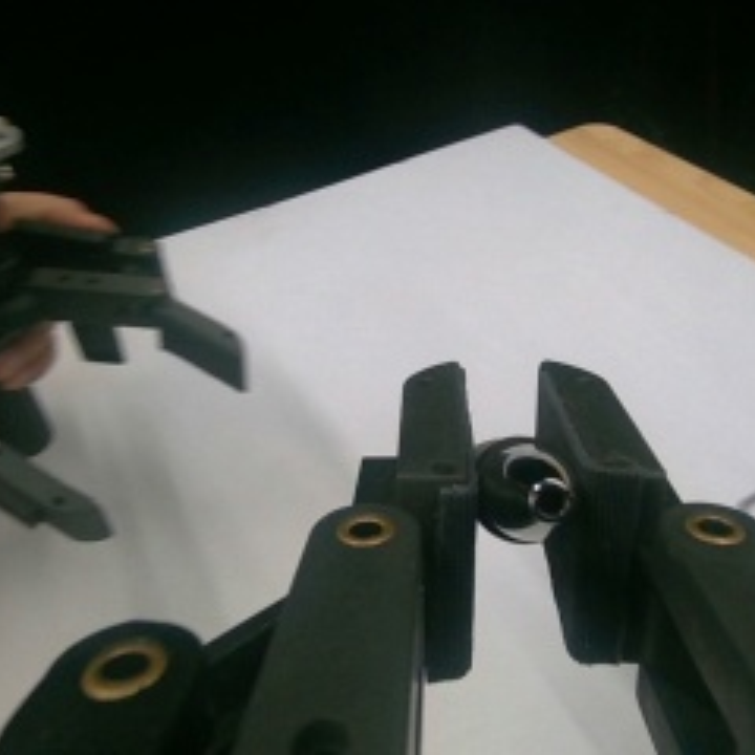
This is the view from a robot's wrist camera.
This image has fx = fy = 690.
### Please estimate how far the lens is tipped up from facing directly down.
Approximately 47°

